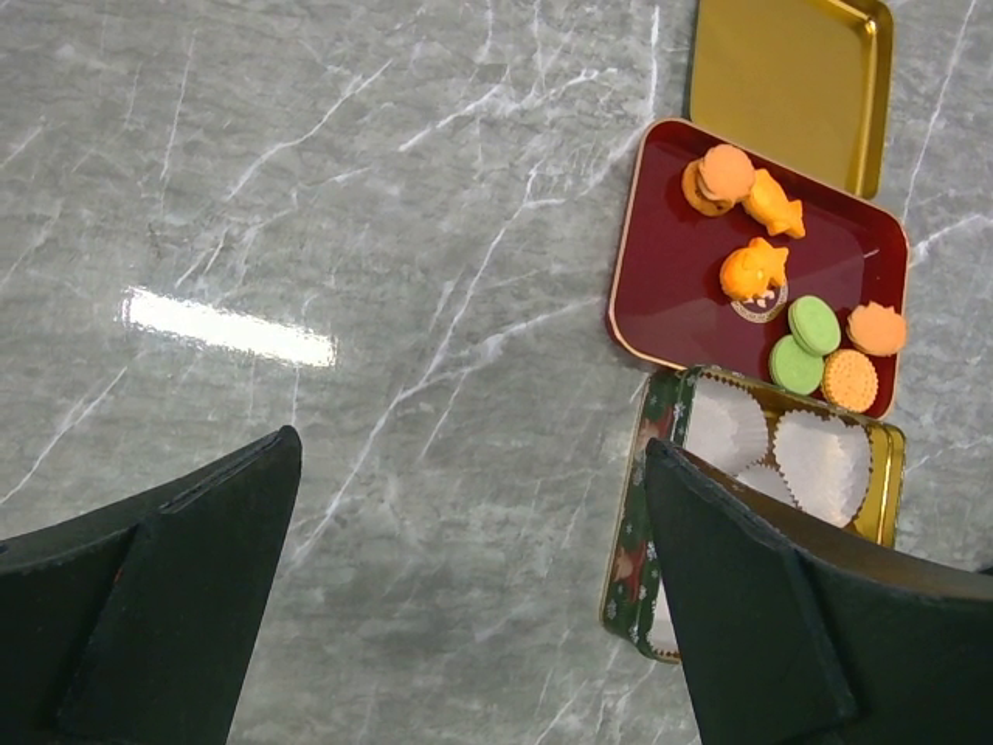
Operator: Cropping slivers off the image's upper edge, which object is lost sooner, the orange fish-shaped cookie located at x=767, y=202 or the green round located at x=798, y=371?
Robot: the orange fish-shaped cookie
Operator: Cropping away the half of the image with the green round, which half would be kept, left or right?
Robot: left
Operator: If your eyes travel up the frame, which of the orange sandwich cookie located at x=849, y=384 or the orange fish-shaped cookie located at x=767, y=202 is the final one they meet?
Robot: the orange fish-shaped cookie
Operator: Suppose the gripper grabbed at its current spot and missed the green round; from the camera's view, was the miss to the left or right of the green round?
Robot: left
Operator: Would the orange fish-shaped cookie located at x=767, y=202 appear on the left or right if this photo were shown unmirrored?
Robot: right
